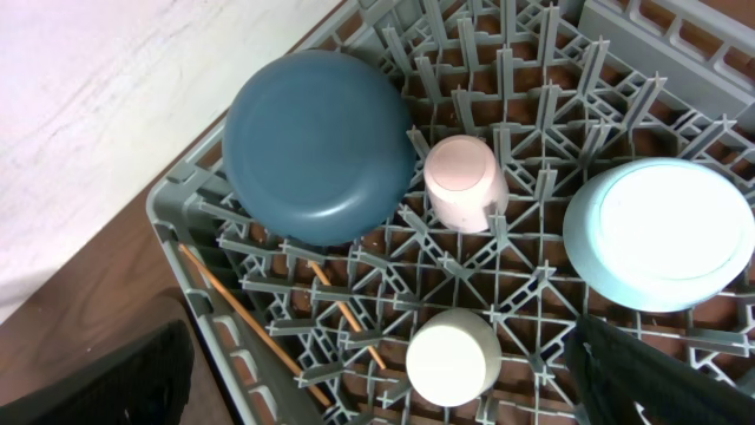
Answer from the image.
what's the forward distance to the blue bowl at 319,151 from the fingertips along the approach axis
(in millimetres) 270mm
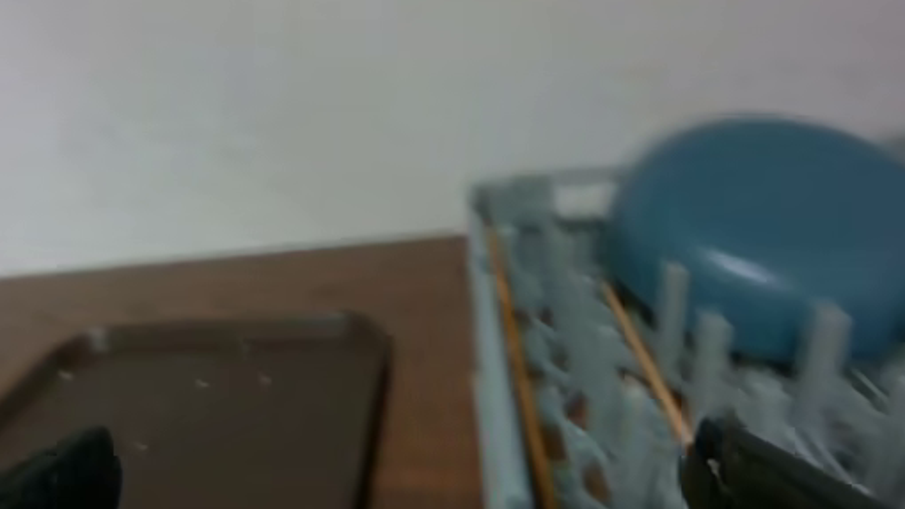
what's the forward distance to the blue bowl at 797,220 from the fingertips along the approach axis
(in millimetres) 239mm
